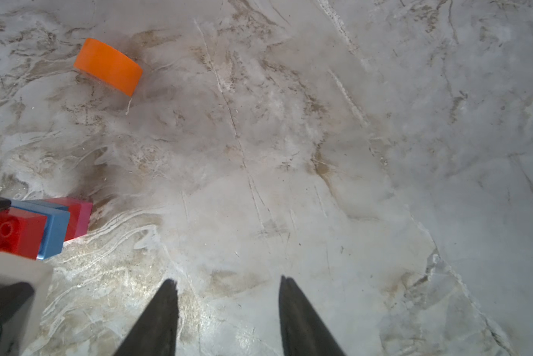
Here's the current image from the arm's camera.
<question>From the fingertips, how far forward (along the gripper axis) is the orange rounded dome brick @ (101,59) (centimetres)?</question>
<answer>About 19.9 centimetres, forward only.</answer>
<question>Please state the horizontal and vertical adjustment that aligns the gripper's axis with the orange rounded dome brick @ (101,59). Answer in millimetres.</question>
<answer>Shift 129 millimetres left and 44 millimetres up.</answer>
